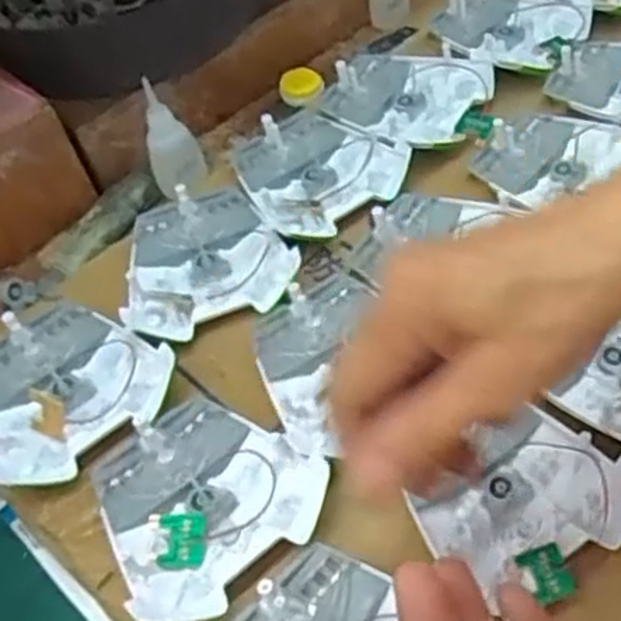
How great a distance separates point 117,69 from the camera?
58.7 centimetres

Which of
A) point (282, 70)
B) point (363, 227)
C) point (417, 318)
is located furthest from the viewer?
point (282, 70)

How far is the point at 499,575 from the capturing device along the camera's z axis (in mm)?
388

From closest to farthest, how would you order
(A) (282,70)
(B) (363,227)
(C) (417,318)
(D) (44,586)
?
(C) (417,318) → (D) (44,586) → (B) (363,227) → (A) (282,70)

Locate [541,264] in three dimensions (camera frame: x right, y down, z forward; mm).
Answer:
(76, -15, 273)

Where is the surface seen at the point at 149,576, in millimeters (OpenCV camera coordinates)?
(-71, 121, 415)

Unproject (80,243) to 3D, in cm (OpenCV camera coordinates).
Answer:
(-14.1, -4.3, 56.9)

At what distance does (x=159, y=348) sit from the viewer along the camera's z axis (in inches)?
19.22

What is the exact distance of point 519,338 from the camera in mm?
271

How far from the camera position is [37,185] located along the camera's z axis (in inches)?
22.16

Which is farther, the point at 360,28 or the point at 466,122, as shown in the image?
the point at 360,28

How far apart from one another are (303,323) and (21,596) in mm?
192

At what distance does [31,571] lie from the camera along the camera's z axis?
455mm

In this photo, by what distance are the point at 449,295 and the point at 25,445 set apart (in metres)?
0.289

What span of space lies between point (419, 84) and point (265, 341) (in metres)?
0.230

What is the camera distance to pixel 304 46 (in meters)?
0.651

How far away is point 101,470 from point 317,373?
11.9 cm

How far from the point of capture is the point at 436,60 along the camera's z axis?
0.609 m

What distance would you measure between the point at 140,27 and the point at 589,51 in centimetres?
31.4

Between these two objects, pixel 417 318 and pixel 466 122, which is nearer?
pixel 417 318

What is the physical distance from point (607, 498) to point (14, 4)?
500 millimetres

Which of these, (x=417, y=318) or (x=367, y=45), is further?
(x=367, y=45)

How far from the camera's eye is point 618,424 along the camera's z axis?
419 millimetres
